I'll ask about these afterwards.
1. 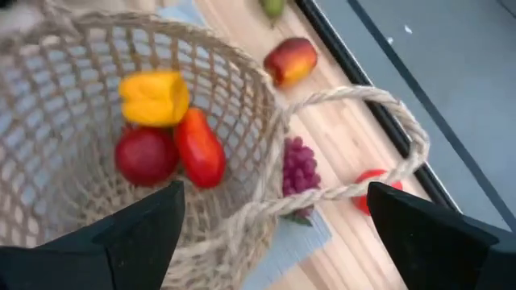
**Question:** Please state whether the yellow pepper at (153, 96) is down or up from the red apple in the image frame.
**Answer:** up

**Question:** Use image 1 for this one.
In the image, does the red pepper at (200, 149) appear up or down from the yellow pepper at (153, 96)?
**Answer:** down

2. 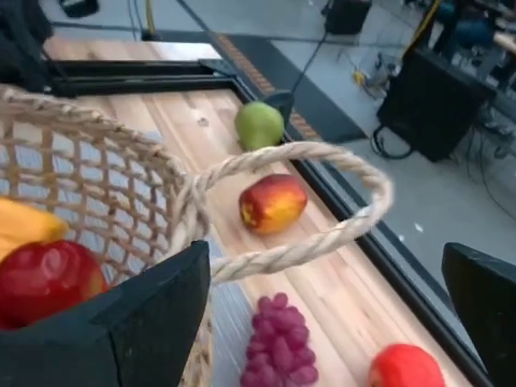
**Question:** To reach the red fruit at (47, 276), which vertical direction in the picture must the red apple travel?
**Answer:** down

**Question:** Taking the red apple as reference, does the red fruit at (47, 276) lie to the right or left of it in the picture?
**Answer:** left

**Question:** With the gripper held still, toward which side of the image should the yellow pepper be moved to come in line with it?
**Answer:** right

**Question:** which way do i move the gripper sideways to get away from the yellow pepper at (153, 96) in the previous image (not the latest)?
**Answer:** right

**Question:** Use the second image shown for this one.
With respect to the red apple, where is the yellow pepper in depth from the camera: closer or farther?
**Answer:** closer

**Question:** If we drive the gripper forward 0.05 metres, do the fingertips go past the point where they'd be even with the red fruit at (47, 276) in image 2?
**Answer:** no

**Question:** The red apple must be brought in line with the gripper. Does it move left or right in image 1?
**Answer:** right

